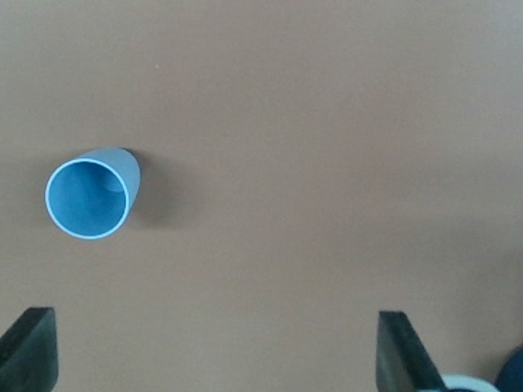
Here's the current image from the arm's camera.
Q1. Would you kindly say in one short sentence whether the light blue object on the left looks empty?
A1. Yes, the light blue object on the left looks empty.

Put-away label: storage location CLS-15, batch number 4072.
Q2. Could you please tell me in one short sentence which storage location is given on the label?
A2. The storage location is CLS-15.

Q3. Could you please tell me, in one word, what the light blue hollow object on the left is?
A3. Cup

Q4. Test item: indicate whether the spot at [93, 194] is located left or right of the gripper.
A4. left

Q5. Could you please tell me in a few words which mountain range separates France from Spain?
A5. The Pyrenees mountains

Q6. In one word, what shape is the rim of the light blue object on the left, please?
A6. Round

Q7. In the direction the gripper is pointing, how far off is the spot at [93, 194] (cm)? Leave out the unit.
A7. 41.5

